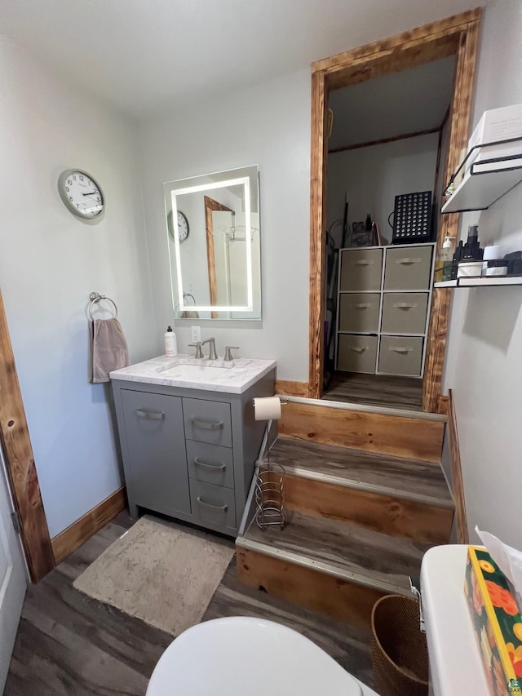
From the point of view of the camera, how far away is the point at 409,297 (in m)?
2.30

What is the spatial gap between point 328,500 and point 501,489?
2.69 ft

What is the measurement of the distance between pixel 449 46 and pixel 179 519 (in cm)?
279

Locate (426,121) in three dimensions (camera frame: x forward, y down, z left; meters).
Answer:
(2.18, -1.67, -1.23)

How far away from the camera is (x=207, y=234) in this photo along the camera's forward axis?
6.23 feet

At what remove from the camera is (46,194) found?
1441mm

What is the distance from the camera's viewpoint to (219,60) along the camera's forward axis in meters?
1.43

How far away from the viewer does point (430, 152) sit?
235cm

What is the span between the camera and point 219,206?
6.00 ft

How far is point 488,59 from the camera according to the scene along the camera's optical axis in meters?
1.20

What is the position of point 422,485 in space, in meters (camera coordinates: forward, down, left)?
(1.38, 0.65, -0.76)

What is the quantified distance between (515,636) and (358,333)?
2.21 meters

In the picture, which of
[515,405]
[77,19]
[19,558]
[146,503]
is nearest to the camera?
[515,405]

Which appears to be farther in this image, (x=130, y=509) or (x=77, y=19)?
(x=130, y=509)

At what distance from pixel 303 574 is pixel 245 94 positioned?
96.0 inches

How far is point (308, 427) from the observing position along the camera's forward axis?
179cm

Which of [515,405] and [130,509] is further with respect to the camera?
[130,509]

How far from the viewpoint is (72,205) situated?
154cm

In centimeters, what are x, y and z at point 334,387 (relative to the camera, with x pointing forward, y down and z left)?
(207, 28, -52)

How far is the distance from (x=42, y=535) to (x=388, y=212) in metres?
3.26

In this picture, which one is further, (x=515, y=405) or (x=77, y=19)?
(x=77, y=19)

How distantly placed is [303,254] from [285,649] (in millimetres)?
1616

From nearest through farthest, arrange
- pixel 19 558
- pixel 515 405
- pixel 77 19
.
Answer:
1. pixel 515 405
2. pixel 77 19
3. pixel 19 558
